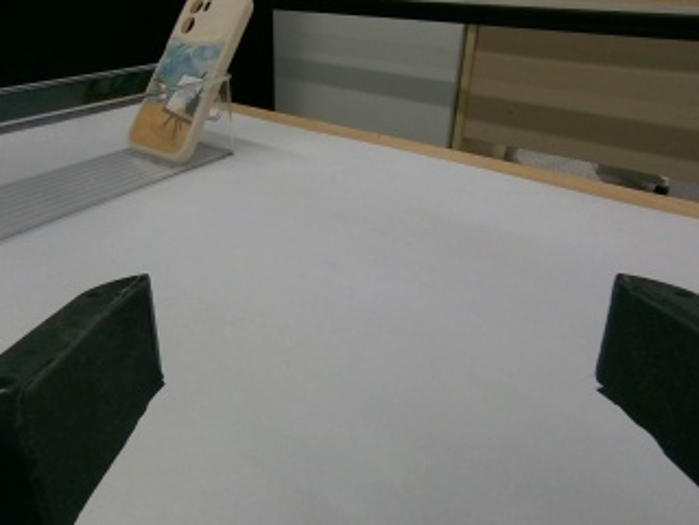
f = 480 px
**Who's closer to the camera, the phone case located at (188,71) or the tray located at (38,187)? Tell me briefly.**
That's the tray.

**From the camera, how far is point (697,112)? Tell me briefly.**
About 119.5 cm from the camera.

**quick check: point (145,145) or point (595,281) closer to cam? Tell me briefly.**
Closer: point (595,281)

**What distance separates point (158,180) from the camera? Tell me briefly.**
Roughly 40.1 cm.

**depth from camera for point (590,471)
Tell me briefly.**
It's 17.8 cm away.

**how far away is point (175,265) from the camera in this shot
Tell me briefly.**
The camera is 28.9 cm from point (175,265).

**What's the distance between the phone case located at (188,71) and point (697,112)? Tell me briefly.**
About 128.3 cm, straight-line.

